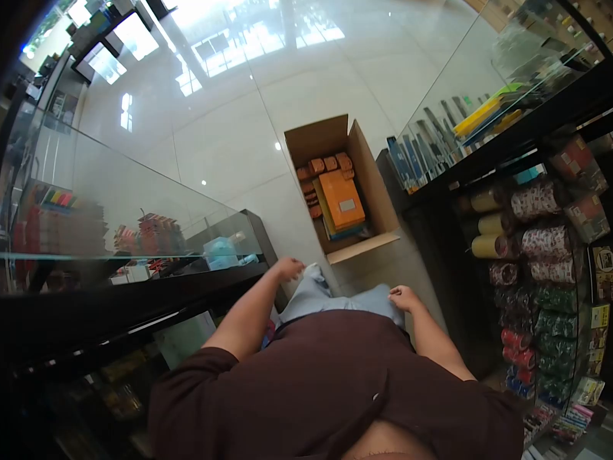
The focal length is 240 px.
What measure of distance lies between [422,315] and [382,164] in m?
0.94

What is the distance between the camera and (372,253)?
4.402ft

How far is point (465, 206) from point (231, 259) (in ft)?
3.18

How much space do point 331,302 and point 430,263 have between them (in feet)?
2.99

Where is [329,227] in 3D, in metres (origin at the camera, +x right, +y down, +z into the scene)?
(0.135, -0.013, 1.399)

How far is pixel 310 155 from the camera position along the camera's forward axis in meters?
1.20

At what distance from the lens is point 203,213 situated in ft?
4.54

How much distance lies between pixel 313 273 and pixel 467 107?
1197mm

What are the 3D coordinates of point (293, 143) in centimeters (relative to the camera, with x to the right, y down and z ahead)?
(-6.8, -41.4, 107.8)

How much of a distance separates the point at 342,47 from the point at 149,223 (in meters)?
1.92

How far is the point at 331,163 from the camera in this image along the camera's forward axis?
130.2 cm

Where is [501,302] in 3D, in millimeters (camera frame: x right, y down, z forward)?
(813, 311, 699)

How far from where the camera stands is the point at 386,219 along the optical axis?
3.526 ft

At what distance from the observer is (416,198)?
110.8 cm

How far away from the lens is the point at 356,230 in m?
1.35

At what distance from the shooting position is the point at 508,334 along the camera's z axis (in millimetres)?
695

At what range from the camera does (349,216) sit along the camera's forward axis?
130.2 centimetres

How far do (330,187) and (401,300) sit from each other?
0.84 m
